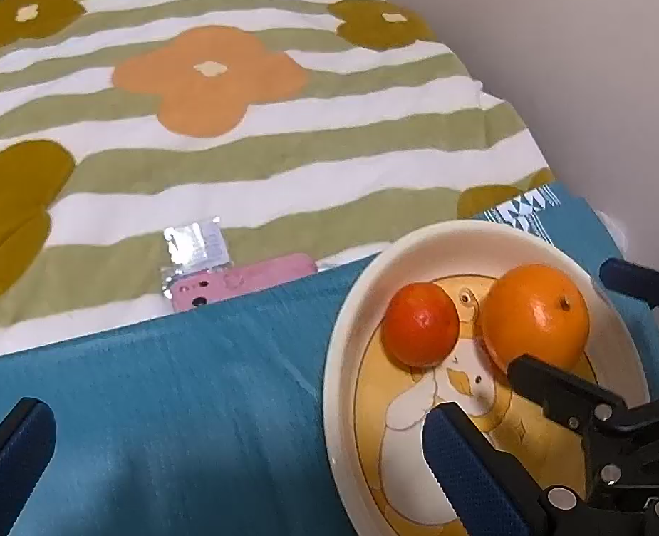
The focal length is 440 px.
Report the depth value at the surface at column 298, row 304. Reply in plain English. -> From where the picture was taken, the surface at column 298, row 304 is about 225 mm away.
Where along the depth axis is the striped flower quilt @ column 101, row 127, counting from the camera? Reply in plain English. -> The z-distance from the camera to the striped flower quilt @ column 101, row 127 is 493 mm.
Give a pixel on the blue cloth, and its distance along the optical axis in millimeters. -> column 172, row 412, 178 mm
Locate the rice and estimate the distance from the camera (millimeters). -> I can't tell, because I don't see any rice.
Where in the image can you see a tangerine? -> column 421, row 323
